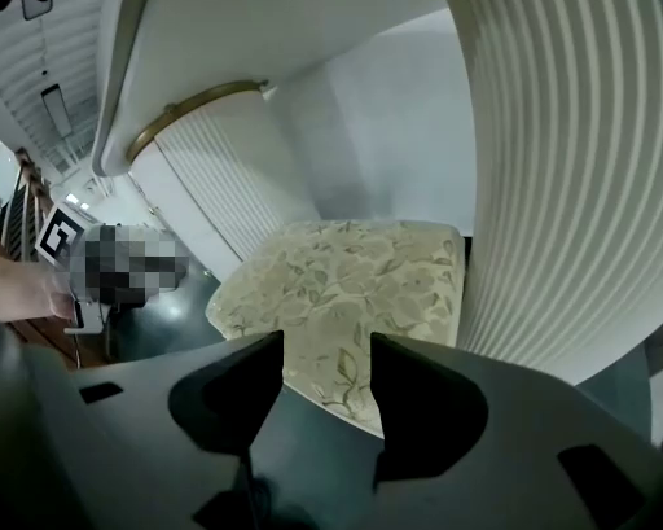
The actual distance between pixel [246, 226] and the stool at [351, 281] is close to 11.9 in.
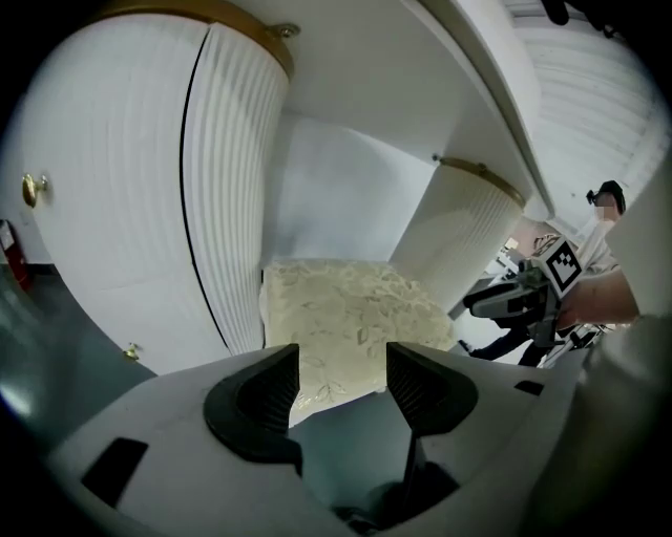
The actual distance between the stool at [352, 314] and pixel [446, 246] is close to 12.7 in.
